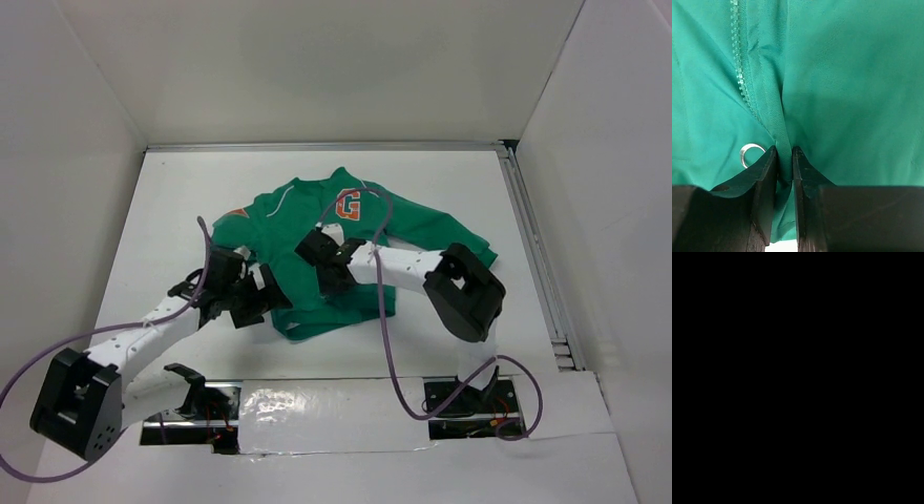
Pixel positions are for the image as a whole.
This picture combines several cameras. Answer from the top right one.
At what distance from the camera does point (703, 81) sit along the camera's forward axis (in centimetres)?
13.4

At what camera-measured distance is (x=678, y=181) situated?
16.5cm

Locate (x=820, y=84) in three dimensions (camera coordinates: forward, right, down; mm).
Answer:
(134, 15, -27)

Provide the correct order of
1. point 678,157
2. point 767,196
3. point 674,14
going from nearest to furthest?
point 767,196
point 674,14
point 678,157

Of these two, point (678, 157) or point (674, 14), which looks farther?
point (678, 157)

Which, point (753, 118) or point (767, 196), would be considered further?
point (753, 118)

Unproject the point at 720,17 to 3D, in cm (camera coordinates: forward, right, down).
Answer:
(11.9, -4.6, -6.4)

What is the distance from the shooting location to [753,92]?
0.436 feet

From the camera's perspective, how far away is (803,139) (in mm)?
147

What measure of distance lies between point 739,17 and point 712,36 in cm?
2.1

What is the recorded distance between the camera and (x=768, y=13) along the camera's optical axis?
0.117 meters

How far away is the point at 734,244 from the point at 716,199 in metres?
0.022

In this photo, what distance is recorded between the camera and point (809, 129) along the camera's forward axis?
145mm

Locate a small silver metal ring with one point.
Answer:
[752,153]

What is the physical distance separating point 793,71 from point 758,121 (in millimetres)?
40

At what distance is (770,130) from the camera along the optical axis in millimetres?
138

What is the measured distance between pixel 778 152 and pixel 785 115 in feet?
0.081

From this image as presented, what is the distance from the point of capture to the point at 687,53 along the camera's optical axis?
12.7 centimetres
